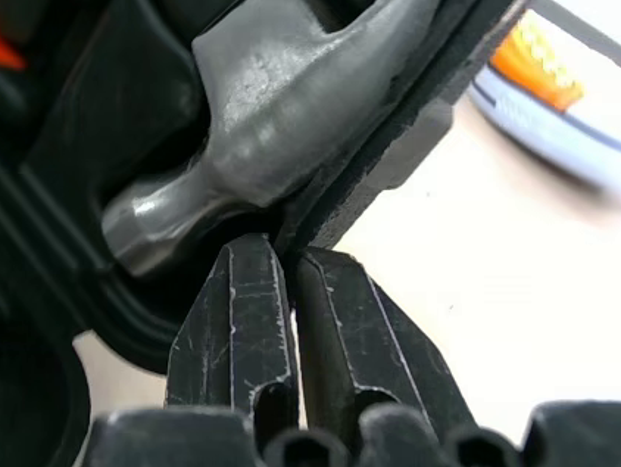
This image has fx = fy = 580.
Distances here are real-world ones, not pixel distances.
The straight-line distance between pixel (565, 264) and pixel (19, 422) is 292 millimetres.
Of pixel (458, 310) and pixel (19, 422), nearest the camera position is pixel (19, 422).
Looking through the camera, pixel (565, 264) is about 330 millimetres away.
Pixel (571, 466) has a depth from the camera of 59 millimetres.
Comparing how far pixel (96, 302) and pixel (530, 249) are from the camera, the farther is pixel (530, 249).
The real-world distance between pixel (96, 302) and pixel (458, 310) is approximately 163 millimetres.
